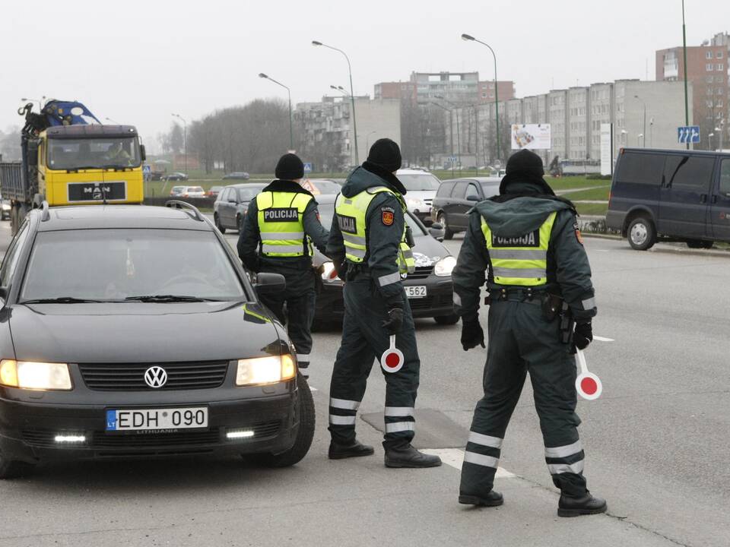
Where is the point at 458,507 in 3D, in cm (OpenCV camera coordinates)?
(45, 113, 570)

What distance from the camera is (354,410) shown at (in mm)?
6879

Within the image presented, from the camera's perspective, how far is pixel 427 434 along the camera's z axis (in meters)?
7.58

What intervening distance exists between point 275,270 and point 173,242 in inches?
49.9

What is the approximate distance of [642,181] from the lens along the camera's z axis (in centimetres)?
2446

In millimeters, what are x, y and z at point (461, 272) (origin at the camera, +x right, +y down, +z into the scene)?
(466, -5, 5686)

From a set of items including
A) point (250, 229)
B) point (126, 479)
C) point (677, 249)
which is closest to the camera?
point (126, 479)

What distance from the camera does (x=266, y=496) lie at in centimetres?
595

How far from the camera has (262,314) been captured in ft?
22.1

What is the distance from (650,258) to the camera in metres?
22.8

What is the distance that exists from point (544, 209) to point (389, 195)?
4.42 ft

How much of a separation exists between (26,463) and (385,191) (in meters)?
2.40

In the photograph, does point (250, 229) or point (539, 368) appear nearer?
point (539, 368)

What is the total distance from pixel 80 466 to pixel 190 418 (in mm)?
1106

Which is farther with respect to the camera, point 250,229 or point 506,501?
point 250,229

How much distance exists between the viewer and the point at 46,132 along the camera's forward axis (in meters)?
26.7

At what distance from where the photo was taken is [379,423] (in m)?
7.98

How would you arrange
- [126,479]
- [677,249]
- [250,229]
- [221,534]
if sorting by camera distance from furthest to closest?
[677,249] > [250,229] > [126,479] > [221,534]

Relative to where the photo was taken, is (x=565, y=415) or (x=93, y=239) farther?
(x=93, y=239)

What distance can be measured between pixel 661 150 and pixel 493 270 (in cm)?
1931

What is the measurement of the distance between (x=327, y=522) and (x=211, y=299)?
1865 millimetres

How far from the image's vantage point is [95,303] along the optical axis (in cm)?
665

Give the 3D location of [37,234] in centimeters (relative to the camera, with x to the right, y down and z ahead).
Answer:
(-200, -24, 725)
